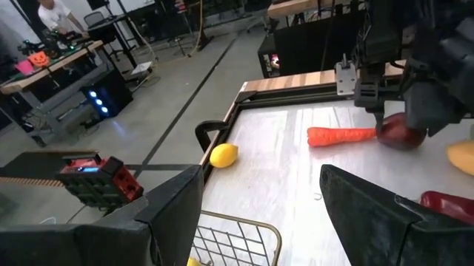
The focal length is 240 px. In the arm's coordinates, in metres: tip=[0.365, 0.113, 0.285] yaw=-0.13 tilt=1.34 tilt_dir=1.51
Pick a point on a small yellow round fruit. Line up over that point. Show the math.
Small yellow round fruit: at (224, 152)
Where the gripper would land: below the image
Gap right in the image ≈ -0.114 m
Gap up in the image ≈ 0.345 m
Image right, in the arm's axes = (cos(yaw), sin(yaw)) = (cos(-0.13), sin(-0.13)) = (0.992, -0.130)
Image up, in the arm's axes = (-sin(yaw), cos(yaw)) = (0.130, 0.992)
Move = gap right × image right + gap up × image up = -0.114 × (0.992, -0.130) + 0.345 × (0.130, 0.992) = (-0.068, 0.357) m
Target = tip + move = (0.365, 0.113) + (-0.068, 0.357) = (0.297, 0.470) m
Length of the move = √((-0.068)² + 0.357²) = 0.363 m
Lined up already (within 0.02 m)? 0.363 ≥ 0.02, so no
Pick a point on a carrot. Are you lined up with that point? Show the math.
Carrot: at (323, 137)
Where the gripper would land: below the image
Gap right in the image ≈ 0.100 m
Gap up in the image ≈ 0.335 m
Image right, in the arm's axes = (cos(yaw), sin(yaw)) = (cos(-0.13), sin(-0.13)) = (0.992, -0.130)
Image up, in the arm's axes = (-sin(yaw), cos(yaw)) = (0.130, 0.992)
Move = gap right × image right + gap up × image up = 0.100 × (0.992, -0.130) + 0.335 × (0.130, 0.992) = (0.143, 0.319) m
Target = tip + move = (0.365, 0.113) + (0.143, 0.319) = (0.508, 0.432) m
Length of the move = √(0.143² + 0.319²) = 0.350 m
Lined up (within 0.02 m)? 0.350 ≥ 0.02, so no
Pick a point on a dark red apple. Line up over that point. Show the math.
Dark red apple: at (402, 137)
Where the gripper would land: below the image
Gap right in the image ≈ 0.219 m
Gap up in the image ≈ 0.264 m
Image right, in the arm's axes = (cos(yaw), sin(yaw)) = (cos(-0.13), sin(-0.13)) = (0.992, -0.130)
Image up, in the arm's axes = (-sin(yaw), cos(yaw)) = (0.130, 0.992)
Move = gap right × image right + gap up × image up = 0.219 × (0.992, -0.130) + 0.264 × (0.130, 0.992) = (0.252, 0.233) m
Target = tip + move = (0.365, 0.113) + (0.252, 0.233) = (0.617, 0.346) m
Length of the move = √(0.252² + 0.233²) = 0.343 m
Lined up already (within 0.02 m)? 0.343 ≥ 0.02, so no
